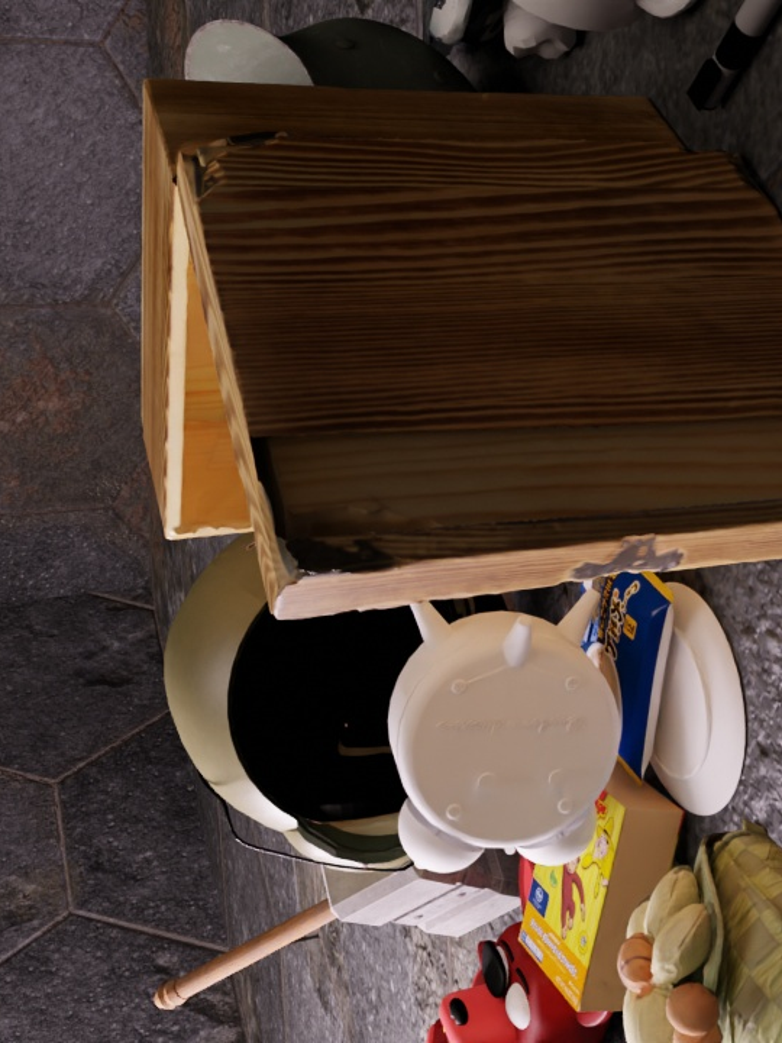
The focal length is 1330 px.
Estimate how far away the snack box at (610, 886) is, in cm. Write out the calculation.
Opposite edges: (630, 768), (553, 983)
True size ≈ 14.0 cm
Apparent size = sqrt((630 - 553)^2 + (983 - 768)^2) = 228 px
Depth = focal length * true size / apparent size = 1330 * 14.0 / 228 = 81.7 cm
